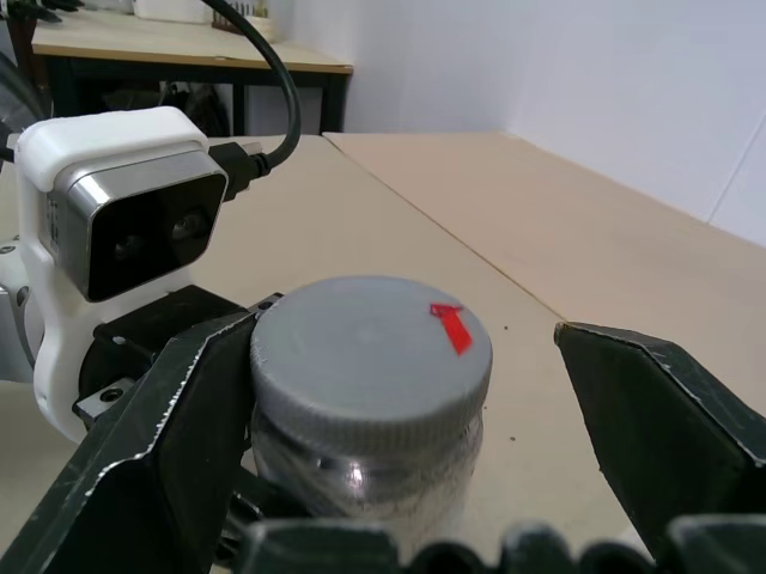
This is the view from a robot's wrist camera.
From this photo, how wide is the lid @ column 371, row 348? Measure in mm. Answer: Something like 44 mm.
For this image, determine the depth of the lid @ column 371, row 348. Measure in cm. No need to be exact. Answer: Maybe 9 cm.
